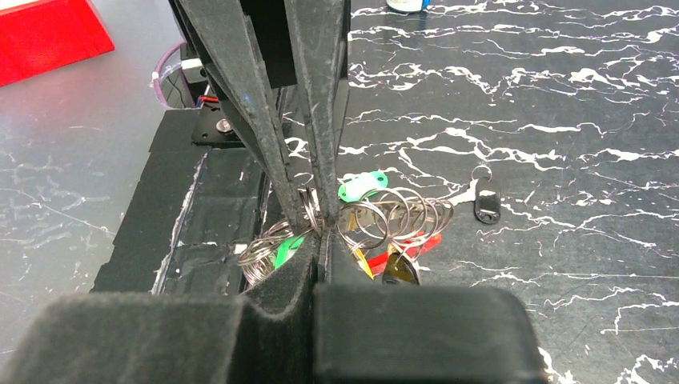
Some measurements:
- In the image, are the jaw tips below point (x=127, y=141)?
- yes
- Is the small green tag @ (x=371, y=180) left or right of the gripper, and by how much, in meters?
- right 0.039 meters
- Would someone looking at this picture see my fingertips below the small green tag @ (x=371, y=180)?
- yes
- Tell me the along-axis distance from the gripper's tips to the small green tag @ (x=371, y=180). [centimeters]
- 13.7 centimeters
